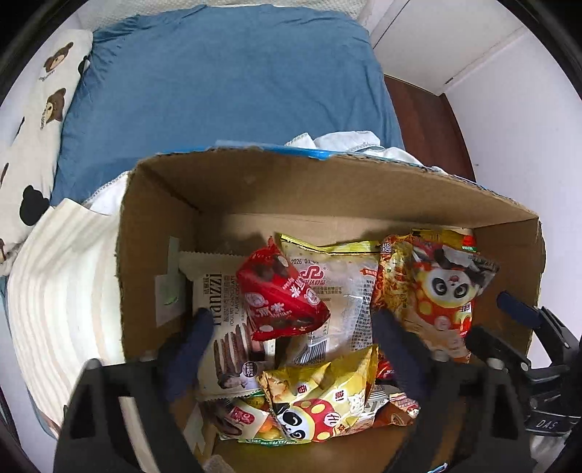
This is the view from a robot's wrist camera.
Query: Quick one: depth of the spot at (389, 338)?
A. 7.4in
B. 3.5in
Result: B
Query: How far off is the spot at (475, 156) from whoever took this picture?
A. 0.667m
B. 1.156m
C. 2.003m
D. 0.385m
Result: B
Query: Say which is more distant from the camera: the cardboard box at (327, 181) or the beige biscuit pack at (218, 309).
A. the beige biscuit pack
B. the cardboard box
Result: A
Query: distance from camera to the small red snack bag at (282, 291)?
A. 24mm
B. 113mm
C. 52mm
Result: B
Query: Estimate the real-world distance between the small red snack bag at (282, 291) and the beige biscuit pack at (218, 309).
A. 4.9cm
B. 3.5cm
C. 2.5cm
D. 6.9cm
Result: A
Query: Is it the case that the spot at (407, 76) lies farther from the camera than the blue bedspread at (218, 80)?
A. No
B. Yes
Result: B
